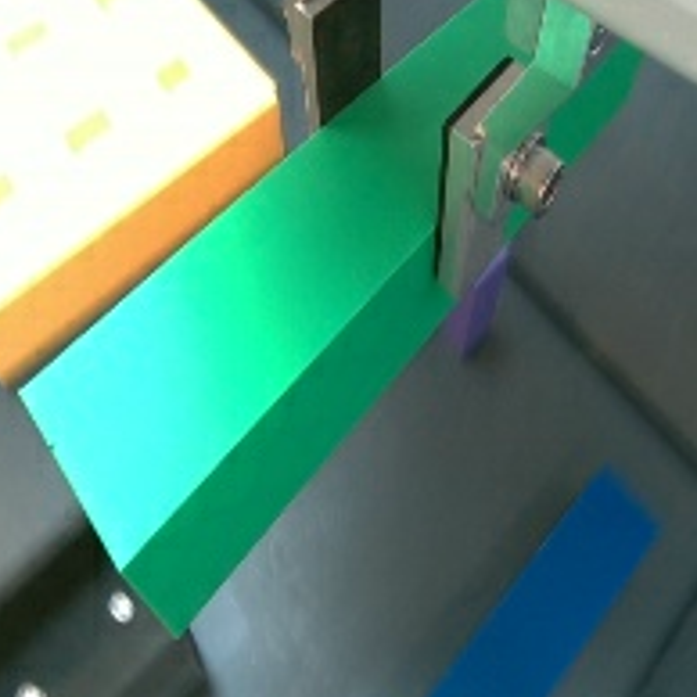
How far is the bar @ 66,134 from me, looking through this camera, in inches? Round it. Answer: 15 in
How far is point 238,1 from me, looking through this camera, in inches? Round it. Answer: 21 in
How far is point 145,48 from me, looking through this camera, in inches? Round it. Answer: 17 in
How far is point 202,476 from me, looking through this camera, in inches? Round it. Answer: 5 in
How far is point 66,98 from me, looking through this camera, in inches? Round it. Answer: 16 in
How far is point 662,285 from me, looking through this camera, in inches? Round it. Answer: 13 in
